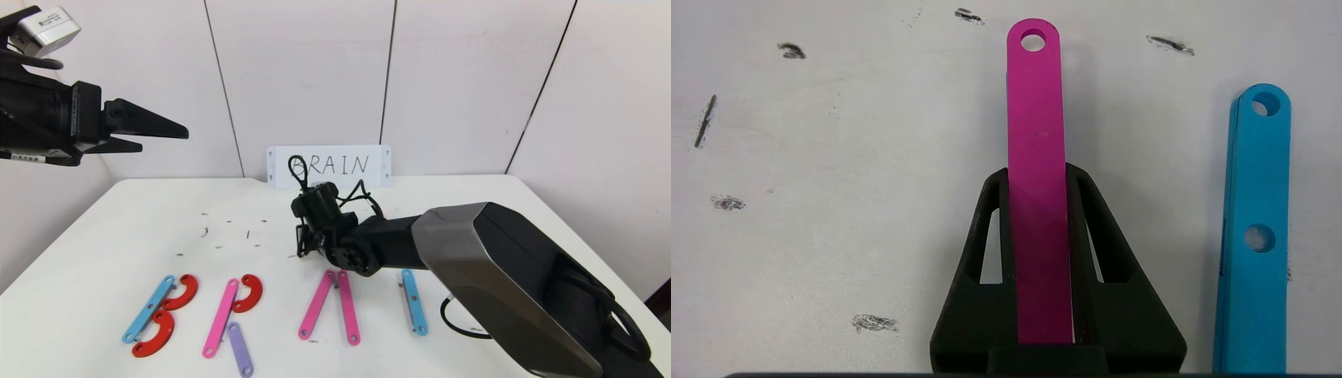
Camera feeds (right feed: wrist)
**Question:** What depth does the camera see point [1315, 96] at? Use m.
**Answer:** 0.133 meters

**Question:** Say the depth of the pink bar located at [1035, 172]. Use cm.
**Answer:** 12.2 centimeters

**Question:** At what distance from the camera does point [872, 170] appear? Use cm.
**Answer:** 14.3 centimeters

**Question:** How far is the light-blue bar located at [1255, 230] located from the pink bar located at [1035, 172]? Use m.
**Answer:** 0.081 meters

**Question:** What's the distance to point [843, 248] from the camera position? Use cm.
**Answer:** 13.7 centimeters

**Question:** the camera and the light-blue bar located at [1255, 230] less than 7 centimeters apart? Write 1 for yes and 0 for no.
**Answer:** 0

